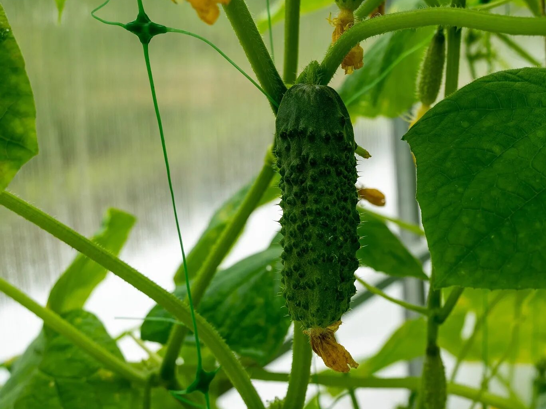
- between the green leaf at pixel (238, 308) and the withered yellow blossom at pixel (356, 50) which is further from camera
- the green leaf
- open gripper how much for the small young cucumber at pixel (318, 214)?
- 2.8 cm
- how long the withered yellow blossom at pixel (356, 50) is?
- 2.6 cm
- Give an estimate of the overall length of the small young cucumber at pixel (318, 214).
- 10.7 cm
